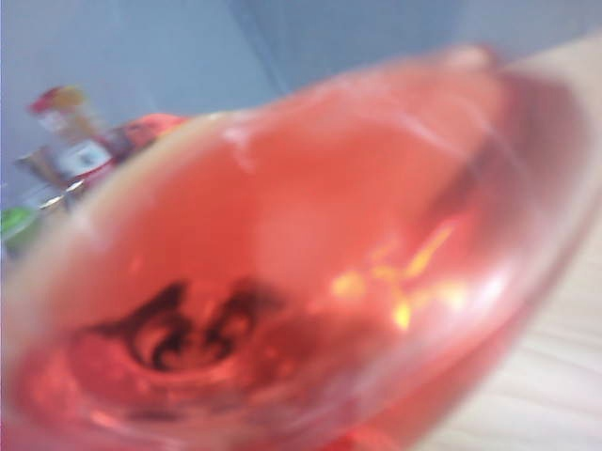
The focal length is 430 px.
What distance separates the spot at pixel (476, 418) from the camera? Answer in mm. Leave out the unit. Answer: 215
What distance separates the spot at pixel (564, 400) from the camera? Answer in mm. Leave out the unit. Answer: 203
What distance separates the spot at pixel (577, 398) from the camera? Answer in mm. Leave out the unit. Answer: 200
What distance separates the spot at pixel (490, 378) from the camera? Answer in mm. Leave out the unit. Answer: 229
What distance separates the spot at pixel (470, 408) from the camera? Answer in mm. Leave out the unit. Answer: 220
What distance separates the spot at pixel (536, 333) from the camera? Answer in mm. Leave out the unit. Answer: 240
